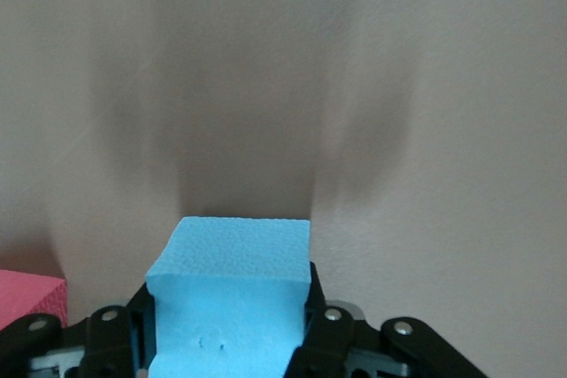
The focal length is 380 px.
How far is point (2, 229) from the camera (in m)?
0.203
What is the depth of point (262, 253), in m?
0.140
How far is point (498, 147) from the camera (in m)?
0.164
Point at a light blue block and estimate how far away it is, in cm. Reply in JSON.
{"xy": [229, 280], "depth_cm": 12.4}
